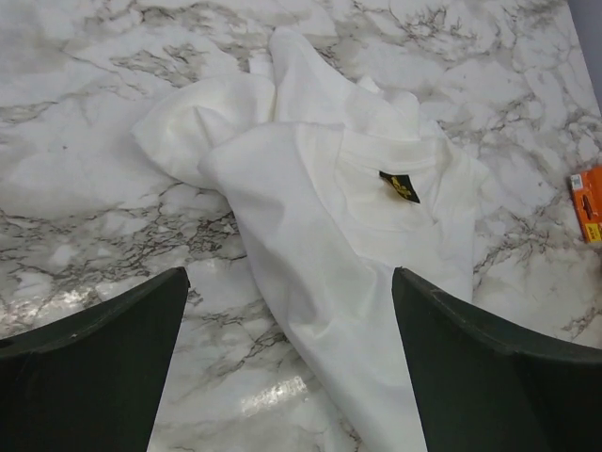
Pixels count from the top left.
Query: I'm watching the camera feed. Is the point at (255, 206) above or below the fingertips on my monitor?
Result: Above
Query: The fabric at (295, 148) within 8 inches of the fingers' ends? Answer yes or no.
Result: Yes
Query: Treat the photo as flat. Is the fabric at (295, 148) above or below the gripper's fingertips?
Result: Above
